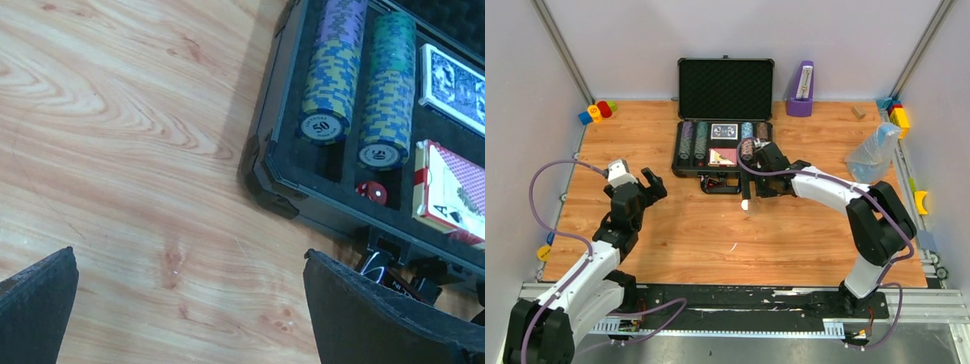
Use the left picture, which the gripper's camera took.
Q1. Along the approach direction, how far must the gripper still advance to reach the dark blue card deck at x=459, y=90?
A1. 217mm

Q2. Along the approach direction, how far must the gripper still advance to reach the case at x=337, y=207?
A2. 89mm

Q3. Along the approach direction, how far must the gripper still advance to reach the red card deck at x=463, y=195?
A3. 118mm

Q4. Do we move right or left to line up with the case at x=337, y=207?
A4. right

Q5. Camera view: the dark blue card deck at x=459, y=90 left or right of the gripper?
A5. right

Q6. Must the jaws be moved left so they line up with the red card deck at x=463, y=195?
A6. no

